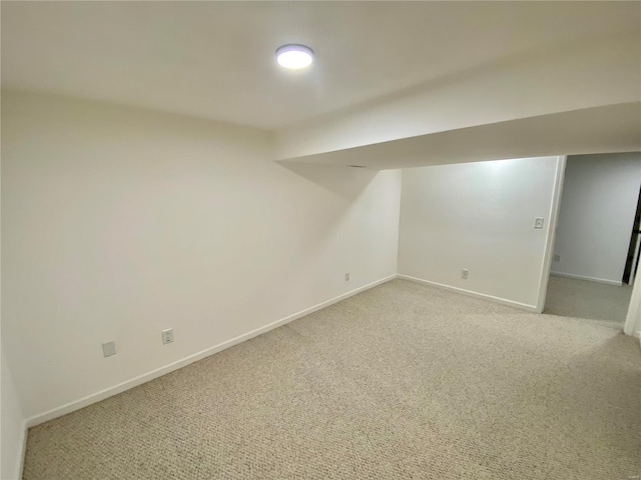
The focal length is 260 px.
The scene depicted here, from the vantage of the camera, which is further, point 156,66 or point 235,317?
point 235,317

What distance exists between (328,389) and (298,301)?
1241 millimetres

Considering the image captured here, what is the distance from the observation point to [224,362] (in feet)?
7.66

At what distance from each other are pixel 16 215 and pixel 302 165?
219cm

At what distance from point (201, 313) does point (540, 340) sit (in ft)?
10.8

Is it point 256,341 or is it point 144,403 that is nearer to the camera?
point 144,403

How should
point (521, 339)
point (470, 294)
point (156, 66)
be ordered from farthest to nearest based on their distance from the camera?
point (470, 294) → point (521, 339) → point (156, 66)

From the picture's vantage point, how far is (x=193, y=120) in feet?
6.87

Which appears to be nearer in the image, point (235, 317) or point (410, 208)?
point (235, 317)

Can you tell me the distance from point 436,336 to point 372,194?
6.79 ft

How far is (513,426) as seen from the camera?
168cm

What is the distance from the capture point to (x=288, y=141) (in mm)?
2387

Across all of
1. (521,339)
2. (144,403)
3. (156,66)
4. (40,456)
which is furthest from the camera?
(521,339)

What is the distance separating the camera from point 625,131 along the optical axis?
4.73 feet

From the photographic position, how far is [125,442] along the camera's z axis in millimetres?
1580

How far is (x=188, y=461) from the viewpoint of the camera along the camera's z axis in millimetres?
1472

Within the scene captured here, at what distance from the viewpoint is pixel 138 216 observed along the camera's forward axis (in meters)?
1.92

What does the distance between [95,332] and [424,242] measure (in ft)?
13.4

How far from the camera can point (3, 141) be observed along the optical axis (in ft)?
4.75

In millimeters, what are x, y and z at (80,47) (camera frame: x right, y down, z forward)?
(-959, -771, 1059)

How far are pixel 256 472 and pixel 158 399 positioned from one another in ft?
3.21

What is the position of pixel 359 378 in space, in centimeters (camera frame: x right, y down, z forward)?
(31, 112, 213)

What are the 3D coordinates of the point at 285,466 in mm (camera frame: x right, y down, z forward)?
(-188, 1233, 1438)
